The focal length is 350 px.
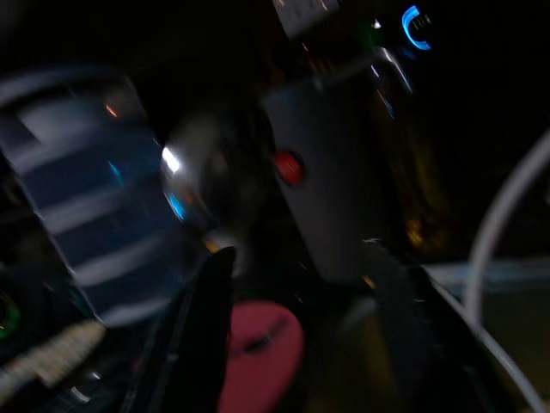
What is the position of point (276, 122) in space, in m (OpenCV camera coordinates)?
(0.000, -0.084, 0.372)

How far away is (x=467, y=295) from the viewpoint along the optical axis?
9.88 inches

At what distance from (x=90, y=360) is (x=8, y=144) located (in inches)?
13.74

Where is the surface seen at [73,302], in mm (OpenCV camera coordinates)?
(-346, 174, 584)

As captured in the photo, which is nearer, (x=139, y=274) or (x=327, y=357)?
(x=327, y=357)

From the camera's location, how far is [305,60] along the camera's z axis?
1.560 ft

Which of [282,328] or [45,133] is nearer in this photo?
[282,328]

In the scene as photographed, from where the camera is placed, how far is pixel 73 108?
53.6cm

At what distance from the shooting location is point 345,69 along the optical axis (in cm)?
32.1

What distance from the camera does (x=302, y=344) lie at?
1.025 ft

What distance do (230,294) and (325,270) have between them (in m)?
0.341

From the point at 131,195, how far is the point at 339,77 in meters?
0.378

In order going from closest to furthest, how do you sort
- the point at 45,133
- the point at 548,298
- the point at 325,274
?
1. the point at 548,298
2. the point at 325,274
3. the point at 45,133

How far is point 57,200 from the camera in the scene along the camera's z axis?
0.524m

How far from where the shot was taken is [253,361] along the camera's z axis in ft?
1.091

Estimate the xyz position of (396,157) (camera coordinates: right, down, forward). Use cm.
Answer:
(13.4, -4.7, 38.3)

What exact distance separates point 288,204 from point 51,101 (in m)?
0.407

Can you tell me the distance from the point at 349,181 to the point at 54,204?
44.4 centimetres

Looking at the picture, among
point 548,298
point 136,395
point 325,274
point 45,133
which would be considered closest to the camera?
point 136,395

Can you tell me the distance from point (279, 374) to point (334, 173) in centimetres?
20.4

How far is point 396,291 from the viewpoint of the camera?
0.085 m

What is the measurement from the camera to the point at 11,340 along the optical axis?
1.764 feet

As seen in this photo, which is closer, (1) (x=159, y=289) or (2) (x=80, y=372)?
(2) (x=80, y=372)
